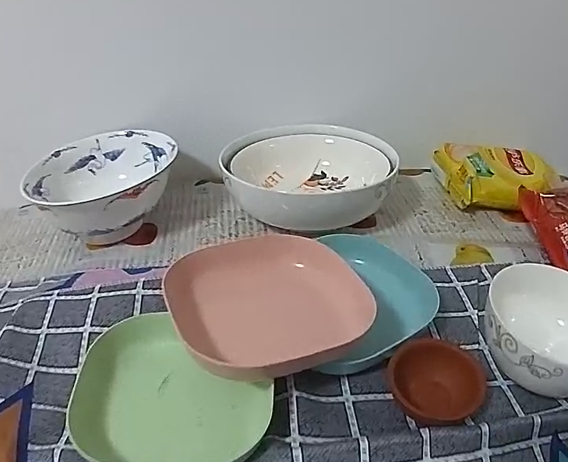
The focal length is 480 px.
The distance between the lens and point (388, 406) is 0.325 m.
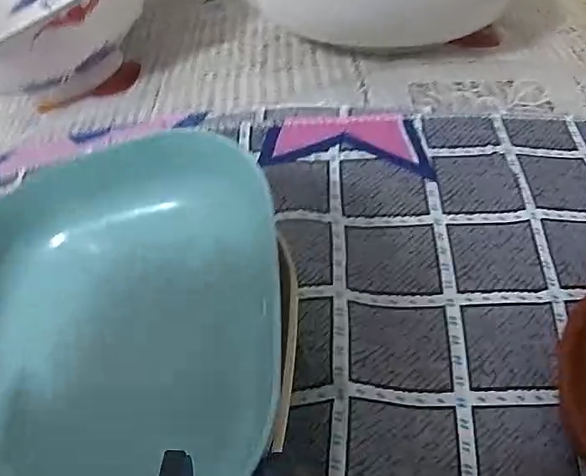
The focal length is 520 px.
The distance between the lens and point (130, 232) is 0.195 m.
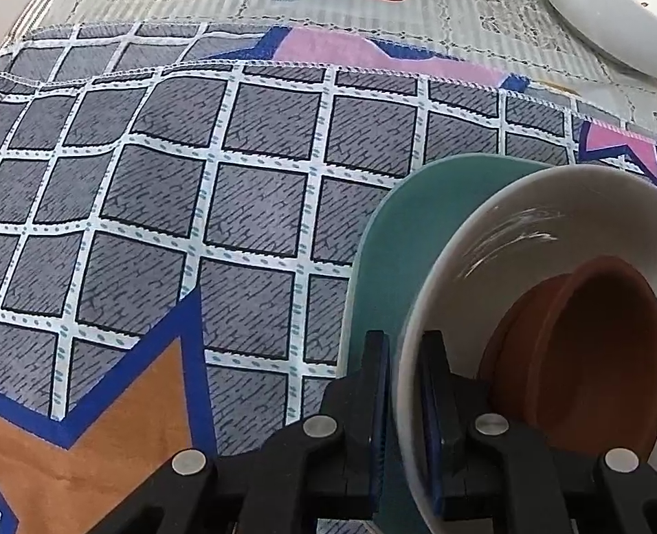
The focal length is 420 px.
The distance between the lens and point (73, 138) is 0.166 m.
